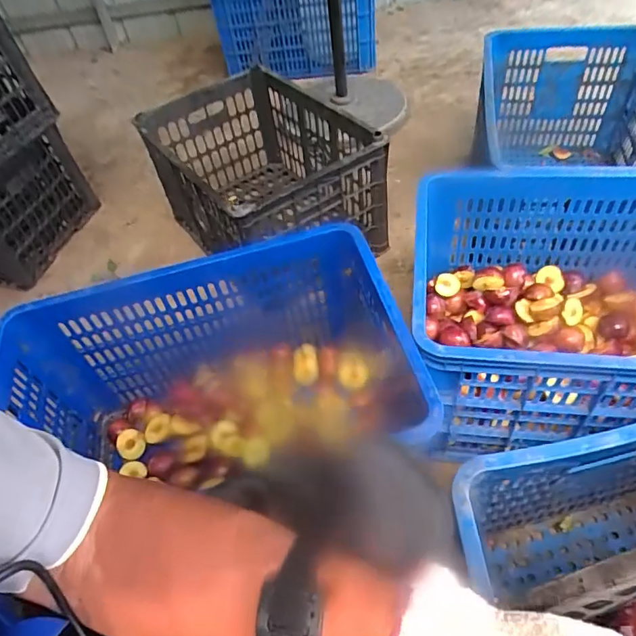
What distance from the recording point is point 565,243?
0.889 m

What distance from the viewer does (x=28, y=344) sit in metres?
0.750

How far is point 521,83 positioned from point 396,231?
0.508m

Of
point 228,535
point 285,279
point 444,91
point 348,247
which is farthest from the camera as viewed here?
point 444,91

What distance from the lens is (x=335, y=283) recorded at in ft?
2.737

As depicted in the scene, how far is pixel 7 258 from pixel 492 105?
122.3cm

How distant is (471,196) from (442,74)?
0.873 m

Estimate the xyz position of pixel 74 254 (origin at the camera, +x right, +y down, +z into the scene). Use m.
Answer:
(-0.571, -0.150, 1.170)

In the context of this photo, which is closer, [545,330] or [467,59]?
[545,330]

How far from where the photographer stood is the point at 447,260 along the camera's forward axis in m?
0.937

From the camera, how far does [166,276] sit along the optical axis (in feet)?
2.330

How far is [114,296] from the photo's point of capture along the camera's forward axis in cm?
71.9

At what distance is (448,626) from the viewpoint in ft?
0.789

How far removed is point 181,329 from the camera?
2.639 ft

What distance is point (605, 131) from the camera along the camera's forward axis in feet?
4.182

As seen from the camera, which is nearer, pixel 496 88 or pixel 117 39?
pixel 496 88

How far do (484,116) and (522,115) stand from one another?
98 mm

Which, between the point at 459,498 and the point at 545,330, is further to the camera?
the point at 545,330

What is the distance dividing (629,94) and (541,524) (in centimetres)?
104.8

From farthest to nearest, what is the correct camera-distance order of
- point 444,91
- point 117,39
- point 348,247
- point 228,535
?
point 117,39
point 444,91
point 348,247
point 228,535

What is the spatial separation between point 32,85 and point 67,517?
3.316 feet

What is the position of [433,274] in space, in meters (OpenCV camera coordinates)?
(0.222, -0.084, 0.961)

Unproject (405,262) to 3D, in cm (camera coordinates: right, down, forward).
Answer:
(19.0, -12.1, 108.0)
